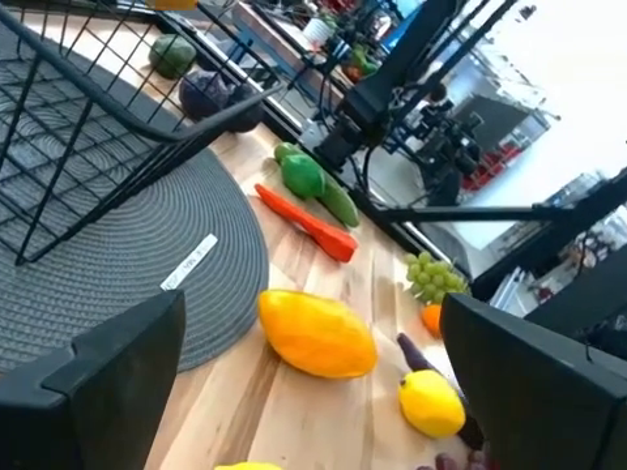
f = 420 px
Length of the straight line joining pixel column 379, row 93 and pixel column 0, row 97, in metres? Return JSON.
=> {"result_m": 0.542}
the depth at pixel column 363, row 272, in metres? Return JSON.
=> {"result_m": 0.549}
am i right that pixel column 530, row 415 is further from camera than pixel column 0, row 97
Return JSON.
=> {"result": false}
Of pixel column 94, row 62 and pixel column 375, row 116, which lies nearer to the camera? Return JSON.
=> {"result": "pixel column 94, row 62"}
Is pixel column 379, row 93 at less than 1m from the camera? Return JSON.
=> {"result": true}
